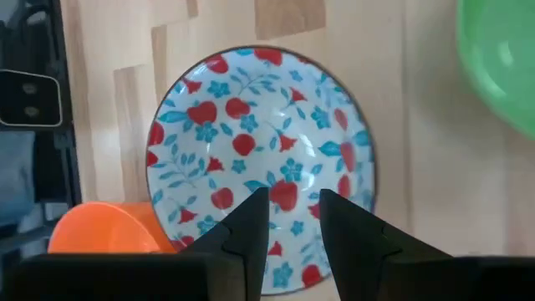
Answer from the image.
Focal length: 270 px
Give me the in-plane correction for aiming the gripper at the orange bowl at pixel (103, 227). Report lengths in inches. 5.7 to the left, 3.1 down
am I lined up on the top green bowl at pixel (495, 21) to within 2 inches
(yes/no) No.
Measured only along the gripper's pointing direction, how far away from the fingertips is the top green bowl at pixel (495, 21) in inches? 2.1
